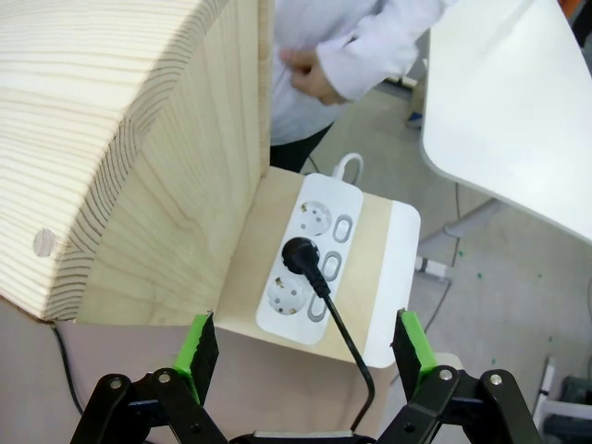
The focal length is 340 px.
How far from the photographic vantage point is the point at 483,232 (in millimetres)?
1432

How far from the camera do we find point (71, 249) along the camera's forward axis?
0.078m

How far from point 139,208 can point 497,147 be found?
604 mm

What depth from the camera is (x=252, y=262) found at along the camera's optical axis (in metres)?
0.368

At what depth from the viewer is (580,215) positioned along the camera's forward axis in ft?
1.666

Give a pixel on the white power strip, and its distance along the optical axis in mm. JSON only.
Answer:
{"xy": [294, 321], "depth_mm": 314}

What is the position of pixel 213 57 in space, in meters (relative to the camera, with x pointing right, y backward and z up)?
(-0.038, -0.136, 0.078)

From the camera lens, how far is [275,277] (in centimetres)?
32.4

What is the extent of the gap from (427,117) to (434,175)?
108.6cm

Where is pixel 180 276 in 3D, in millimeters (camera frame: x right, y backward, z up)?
(-68, -189, -28)

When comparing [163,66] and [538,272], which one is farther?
[538,272]

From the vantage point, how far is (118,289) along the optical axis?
4.44 inches

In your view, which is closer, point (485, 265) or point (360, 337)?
point (360, 337)

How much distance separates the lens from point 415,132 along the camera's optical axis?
5.163ft

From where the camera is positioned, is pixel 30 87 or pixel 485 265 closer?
pixel 30 87

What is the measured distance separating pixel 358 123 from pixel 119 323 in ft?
5.202

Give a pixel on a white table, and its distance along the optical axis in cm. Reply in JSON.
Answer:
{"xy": [518, 111], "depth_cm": 55.7}

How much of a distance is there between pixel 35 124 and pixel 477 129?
624 millimetres

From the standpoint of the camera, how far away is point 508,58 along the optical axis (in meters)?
0.604
